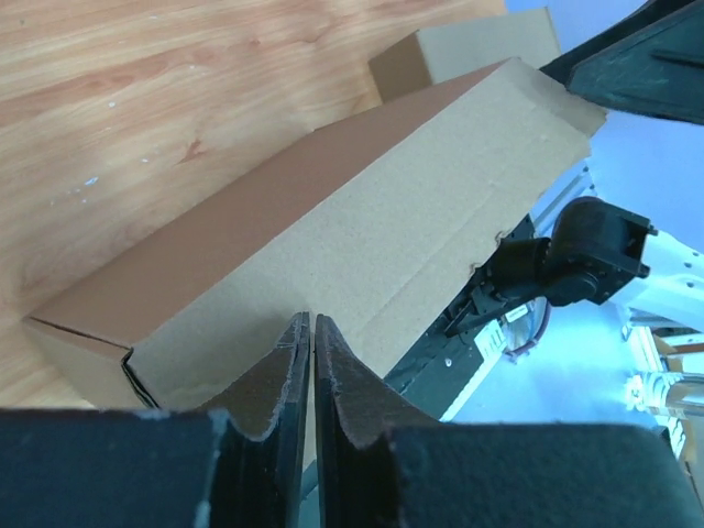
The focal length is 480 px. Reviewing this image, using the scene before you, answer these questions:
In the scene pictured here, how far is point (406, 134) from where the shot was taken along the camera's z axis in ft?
0.699

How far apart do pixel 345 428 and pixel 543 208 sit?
0.641 meters

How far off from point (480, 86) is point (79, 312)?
0.714 ft

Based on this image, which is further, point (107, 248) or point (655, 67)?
point (107, 248)

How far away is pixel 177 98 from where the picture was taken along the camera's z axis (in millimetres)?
328

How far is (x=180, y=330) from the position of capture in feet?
0.434

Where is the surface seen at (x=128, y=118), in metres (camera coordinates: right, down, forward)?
(-0.149, -0.097, 0.304)

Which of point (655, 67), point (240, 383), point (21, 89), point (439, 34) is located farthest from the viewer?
point (439, 34)

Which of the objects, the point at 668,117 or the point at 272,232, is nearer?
the point at 272,232

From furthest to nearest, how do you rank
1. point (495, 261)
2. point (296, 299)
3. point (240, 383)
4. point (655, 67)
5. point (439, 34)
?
point (495, 261)
point (439, 34)
point (655, 67)
point (296, 299)
point (240, 383)

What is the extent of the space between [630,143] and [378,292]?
0.672 metres

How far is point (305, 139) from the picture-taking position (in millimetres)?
379

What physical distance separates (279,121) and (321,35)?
0.101 m

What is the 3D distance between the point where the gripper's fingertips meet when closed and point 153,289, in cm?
6.4

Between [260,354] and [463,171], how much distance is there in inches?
4.96

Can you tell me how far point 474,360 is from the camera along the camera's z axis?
0.513m

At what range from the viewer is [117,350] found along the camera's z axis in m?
0.130

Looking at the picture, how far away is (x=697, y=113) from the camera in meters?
0.237

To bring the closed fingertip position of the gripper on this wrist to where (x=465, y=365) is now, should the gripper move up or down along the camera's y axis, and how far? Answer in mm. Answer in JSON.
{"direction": "down", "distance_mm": 87}

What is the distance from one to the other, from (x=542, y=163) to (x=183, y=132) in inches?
9.25

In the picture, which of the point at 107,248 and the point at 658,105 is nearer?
the point at 658,105

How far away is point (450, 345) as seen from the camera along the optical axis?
48.7 cm

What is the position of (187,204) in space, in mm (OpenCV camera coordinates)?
(-116, -42, 326)

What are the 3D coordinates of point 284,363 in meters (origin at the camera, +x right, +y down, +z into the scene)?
(-0.015, 0.021, 0.101)

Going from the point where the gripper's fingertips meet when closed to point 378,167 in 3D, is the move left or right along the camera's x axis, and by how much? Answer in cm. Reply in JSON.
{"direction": "right", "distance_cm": 2.4}

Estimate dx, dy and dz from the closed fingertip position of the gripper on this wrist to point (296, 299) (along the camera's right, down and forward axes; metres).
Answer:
(-0.005, -0.007, 0.006)

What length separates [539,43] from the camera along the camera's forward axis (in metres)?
0.552
